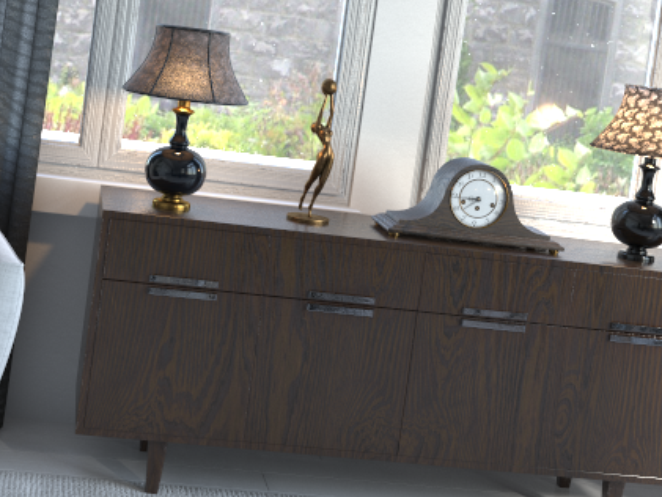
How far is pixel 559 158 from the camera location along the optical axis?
3.59 meters

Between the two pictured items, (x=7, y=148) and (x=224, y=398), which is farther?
(x=7, y=148)

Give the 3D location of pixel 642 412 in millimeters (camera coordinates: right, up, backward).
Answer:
(691, -361, -3193)

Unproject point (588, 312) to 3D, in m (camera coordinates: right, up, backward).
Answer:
(0.57, -0.14, -3.13)

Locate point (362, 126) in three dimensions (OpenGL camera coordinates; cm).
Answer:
(8, 30, -346)

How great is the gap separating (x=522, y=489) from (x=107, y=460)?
1.01 metres

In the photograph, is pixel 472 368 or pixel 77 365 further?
pixel 77 365

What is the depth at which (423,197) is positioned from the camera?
352cm

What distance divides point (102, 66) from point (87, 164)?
24cm

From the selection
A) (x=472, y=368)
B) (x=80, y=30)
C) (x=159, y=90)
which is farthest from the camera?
(x=80, y=30)

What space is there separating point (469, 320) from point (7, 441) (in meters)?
1.11

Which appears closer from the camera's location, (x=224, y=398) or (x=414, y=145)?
(x=224, y=398)

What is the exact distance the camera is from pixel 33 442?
3.29 metres

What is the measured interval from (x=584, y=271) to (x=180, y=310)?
890 mm

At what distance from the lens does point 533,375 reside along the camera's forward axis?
3.13 meters

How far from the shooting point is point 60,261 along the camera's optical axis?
340 cm

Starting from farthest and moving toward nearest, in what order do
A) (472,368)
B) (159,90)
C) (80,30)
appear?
(80,30)
(472,368)
(159,90)

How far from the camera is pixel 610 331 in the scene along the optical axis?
124 inches

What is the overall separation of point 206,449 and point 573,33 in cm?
138

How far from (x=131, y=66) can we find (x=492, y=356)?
1098 mm

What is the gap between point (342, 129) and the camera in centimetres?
345

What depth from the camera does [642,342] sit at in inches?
124

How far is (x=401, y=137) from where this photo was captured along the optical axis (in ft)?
11.4
